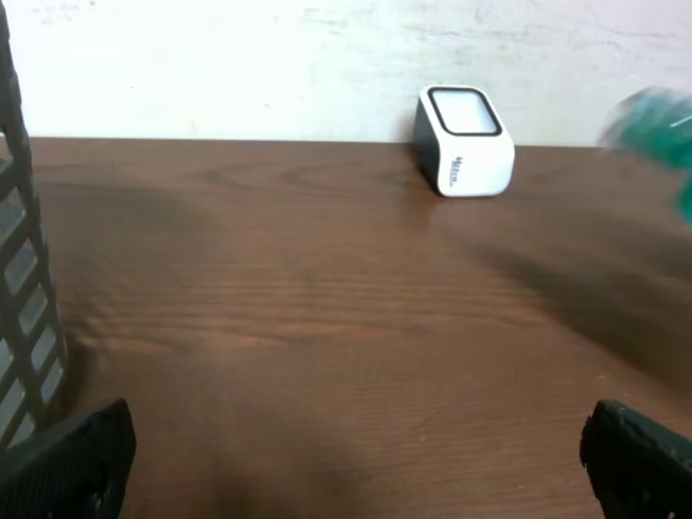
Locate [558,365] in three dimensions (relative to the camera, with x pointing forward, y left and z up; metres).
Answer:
(0.320, -0.147, -0.073)

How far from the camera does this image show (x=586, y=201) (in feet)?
1.703

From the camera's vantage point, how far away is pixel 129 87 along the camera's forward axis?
51.7cm

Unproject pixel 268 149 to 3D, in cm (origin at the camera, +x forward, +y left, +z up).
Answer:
(55.1, 9.0, 12.9)

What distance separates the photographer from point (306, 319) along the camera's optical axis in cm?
33.4

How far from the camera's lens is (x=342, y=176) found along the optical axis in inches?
20.22

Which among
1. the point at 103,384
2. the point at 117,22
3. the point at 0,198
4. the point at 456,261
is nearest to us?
the point at 0,198

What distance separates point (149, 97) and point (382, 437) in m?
0.454

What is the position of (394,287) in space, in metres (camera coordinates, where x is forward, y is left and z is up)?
(0.372, -0.038, -0.022)

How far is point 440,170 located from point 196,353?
303mm

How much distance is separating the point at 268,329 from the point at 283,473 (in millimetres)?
105

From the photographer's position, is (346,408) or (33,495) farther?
(346,408)

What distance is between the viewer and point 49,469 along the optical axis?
0.071m

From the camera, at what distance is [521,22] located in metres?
0.541

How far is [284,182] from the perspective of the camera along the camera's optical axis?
0.490 meters

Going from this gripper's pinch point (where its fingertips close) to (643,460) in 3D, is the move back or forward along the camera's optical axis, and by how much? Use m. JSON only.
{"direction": "back", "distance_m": 0.019}

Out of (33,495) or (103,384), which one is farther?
(103,384)

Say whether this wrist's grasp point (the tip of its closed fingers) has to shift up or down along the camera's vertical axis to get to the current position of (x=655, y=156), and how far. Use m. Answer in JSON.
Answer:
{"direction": "up", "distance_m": 0.084}

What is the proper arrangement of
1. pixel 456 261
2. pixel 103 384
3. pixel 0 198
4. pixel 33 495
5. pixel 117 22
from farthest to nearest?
1. pixel 117 22
2. pixel 456 261
3. pixel 103 384
4. pixel 0 198
5. pixel 33 495

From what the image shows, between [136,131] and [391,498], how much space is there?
48.8 centimetres

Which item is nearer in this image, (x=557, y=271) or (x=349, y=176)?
(x=557, y=271)

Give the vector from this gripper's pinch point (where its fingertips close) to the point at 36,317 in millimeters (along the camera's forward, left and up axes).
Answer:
(117, 140, 8)

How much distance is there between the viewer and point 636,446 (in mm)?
78

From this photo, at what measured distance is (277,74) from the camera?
0.533 metres

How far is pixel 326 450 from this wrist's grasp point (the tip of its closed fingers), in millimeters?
174

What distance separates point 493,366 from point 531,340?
0.142 ft

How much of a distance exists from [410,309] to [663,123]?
7.80 inches
